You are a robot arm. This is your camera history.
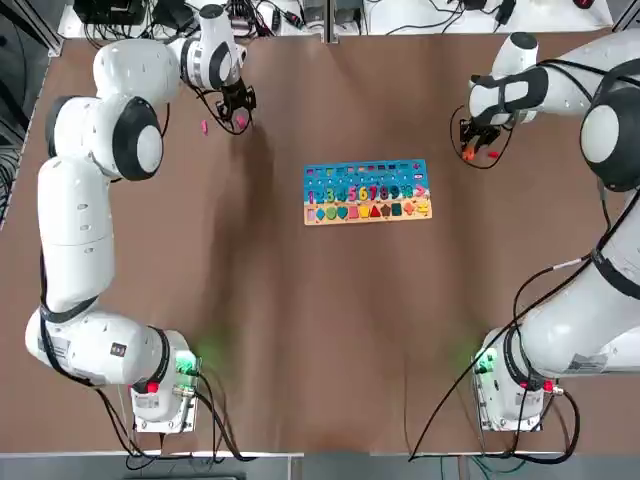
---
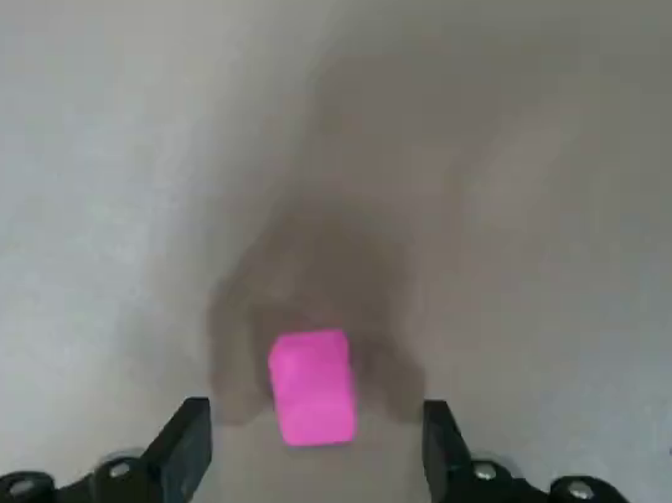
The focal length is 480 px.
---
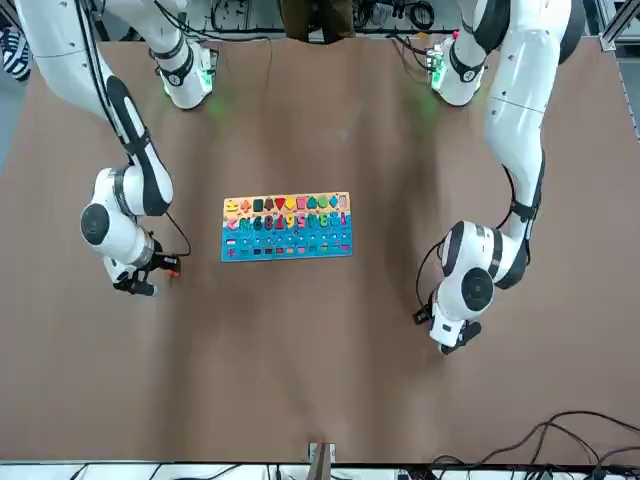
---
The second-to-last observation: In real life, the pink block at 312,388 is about 1.4 inches long.
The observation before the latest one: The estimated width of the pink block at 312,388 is 1.0 inches.
